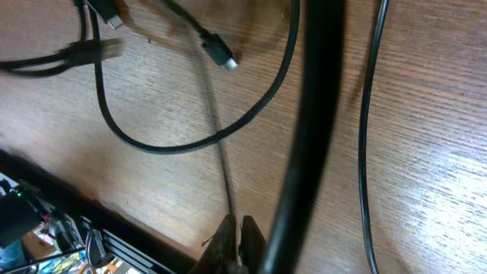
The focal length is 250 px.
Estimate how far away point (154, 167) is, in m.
0.23
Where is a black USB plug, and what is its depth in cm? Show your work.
Location: (214, 45)
Edge pixels: (205, 35), (233, 69)
Size in pixels = sqrt((233 - 205)^2 + (69 - 35)^2) = 44 px
Physical size: about 2.5 cm
Distance from the camera = focal length * physical size / size in pixels = 250 * 2.5 / 44 = 14.2 cm
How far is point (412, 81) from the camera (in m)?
0.11
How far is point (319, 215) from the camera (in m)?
0.17
